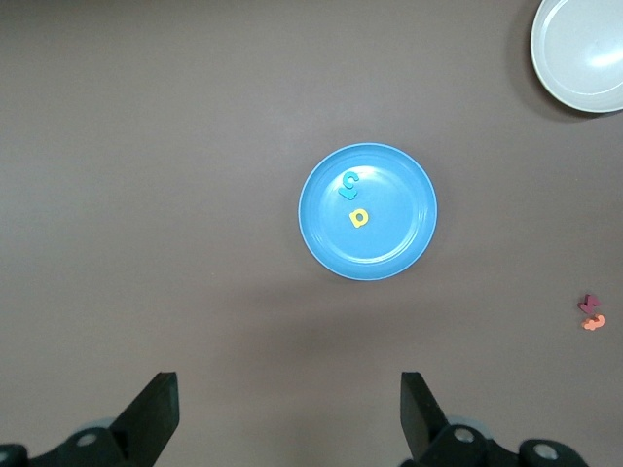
**Question:** For a 0.5 m opening, is the blue plate narrow enough?
**Answer:** yes

**Question:** What's the depth of the blue plate in this frame (m)? Digits only.
**Answer:** 0.556

